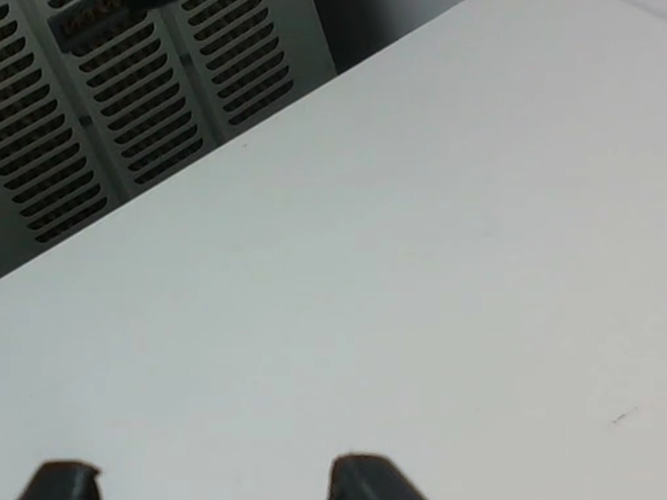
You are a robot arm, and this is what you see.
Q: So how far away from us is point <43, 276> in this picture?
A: roughly 880 millimetres
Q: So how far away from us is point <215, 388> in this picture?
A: roughly 755 millimetres
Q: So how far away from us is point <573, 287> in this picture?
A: roughly 743 millimetres
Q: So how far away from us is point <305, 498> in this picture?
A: roughly 677 millimetres
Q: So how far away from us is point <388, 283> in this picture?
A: roughly 784 millimetres
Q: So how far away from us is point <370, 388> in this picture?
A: roughly 724 millimetres
